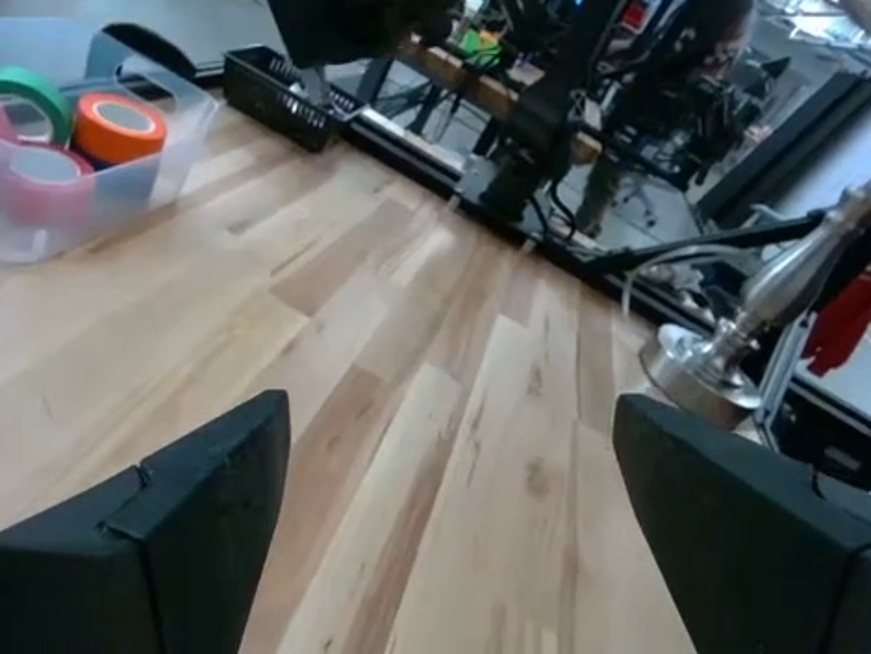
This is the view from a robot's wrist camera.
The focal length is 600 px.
Operator: How long is a straight line from the fingertips to the orange roll seen at (119, 136)?
Robot: 0.407m.
Operator: need to line up on the red roll seen at (45, 184), how much each way
Robot: Left by 0.210m, up by 0.016m.
Operator: Along the gripper's axis, how far is the red roll seen at (45, 184) ahead of the jaws?
Robot: 0.243m.
